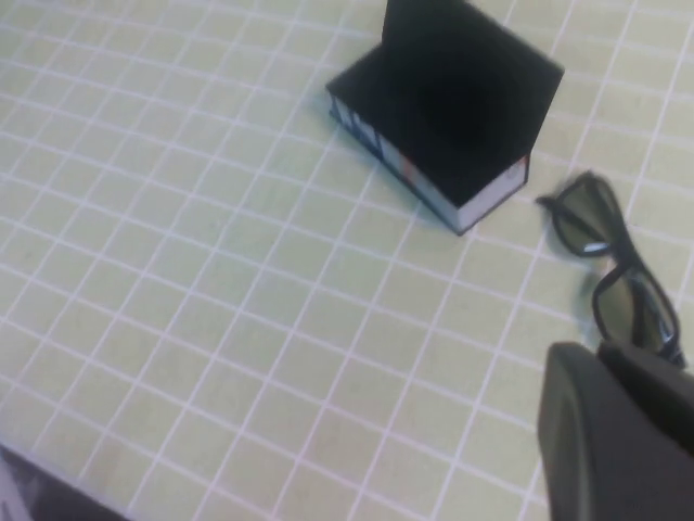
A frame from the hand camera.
<question>Is point 136,152 nearer the camera than point 127,350, or is it the reverse?</question>
<answer>point 127,350</answer>
<question>How far off is point 152,419 from point 335,339? Measure in centimetres. Just the number.</question>
<answer>14.8</answer>
<question>What's the depth to point 152,419? Measure in centimetres. Just the number.</question>
<answer>49.1</answer>
<question>What's the distance to point 365,276 from the camera position? Measure in centimetres. Just the number.</question>
<answer>50.7</answer>
